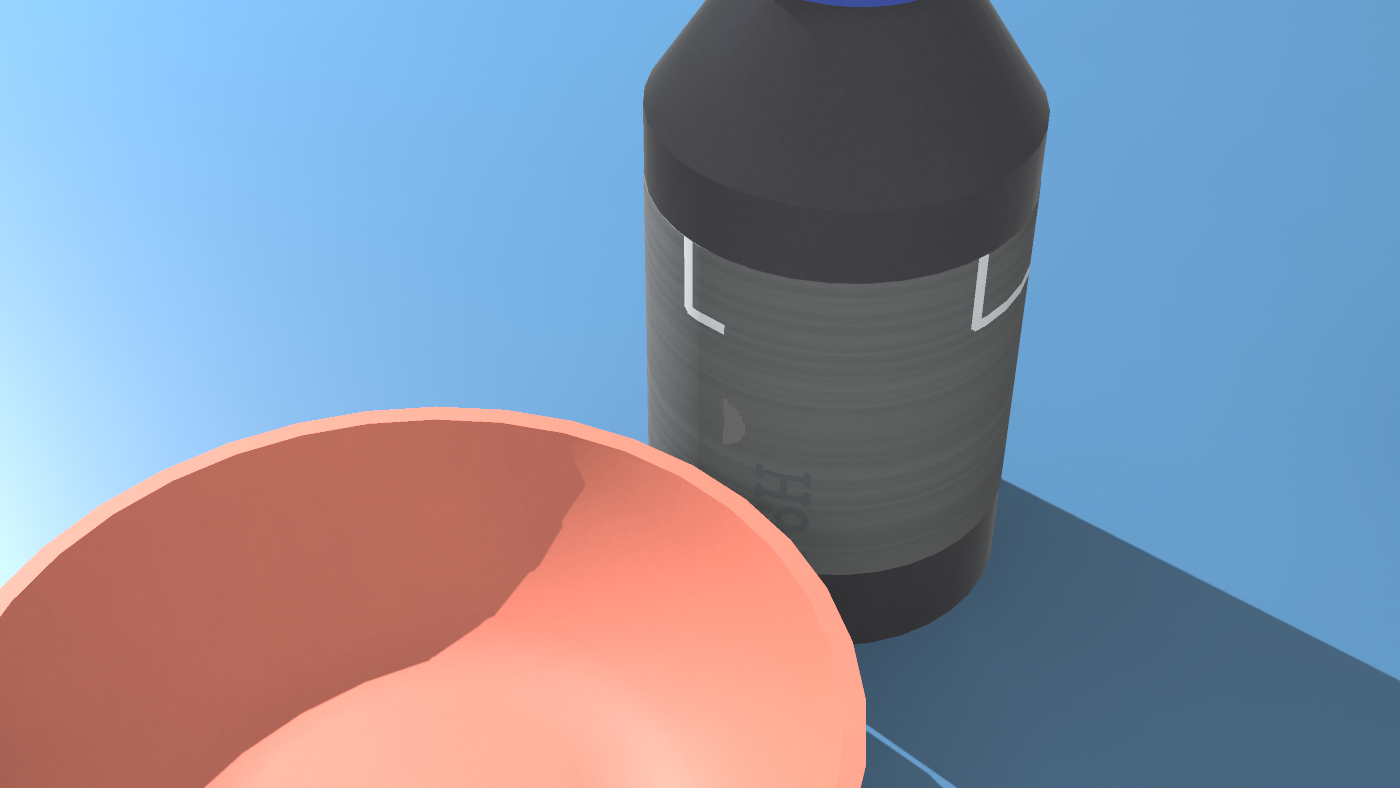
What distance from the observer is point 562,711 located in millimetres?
275

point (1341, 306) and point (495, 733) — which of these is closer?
point (495, 733)

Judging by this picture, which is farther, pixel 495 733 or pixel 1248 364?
pixel 1248 364

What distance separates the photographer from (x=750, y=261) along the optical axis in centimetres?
25.0

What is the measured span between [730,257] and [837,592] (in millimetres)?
59

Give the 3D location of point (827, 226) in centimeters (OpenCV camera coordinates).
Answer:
(1.6, -2.1, 24.3)

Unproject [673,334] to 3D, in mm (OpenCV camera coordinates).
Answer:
(-4, -8, 270)

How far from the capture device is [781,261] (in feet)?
0.81

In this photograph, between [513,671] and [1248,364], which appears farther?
[1248,364]

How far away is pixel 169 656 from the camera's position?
27.3cm

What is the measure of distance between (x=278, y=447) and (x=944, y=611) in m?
0.10

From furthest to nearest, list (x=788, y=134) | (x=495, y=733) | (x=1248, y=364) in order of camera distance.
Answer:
(x=1248, y=364) > (x=495, y=733) > (x=788, y=134)

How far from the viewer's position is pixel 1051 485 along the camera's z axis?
0.32 meters

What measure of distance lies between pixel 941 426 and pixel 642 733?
0.197 feet

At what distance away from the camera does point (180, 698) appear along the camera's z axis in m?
0.27

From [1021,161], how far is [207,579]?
13.0 centimetres

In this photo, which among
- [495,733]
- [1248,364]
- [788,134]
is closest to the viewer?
[788,134]

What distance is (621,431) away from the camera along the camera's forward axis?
1.082 feet

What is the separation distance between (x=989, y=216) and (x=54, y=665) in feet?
0.46

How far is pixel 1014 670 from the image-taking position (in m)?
0.29

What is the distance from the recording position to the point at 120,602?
0.886ft

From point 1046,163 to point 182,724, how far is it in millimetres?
214

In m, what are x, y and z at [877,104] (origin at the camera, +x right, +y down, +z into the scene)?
(0.022, -0.036, 0.240)
